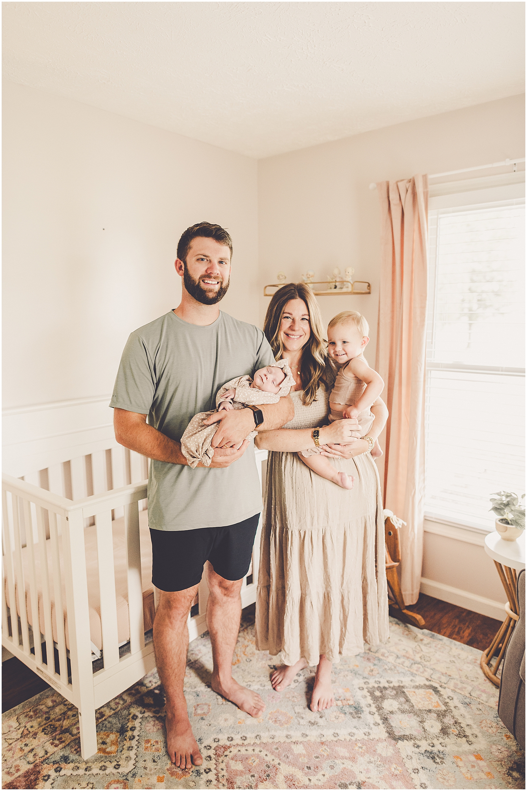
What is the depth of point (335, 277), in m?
2.918
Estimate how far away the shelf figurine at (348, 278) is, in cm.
283.8
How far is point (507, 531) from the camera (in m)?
2.096
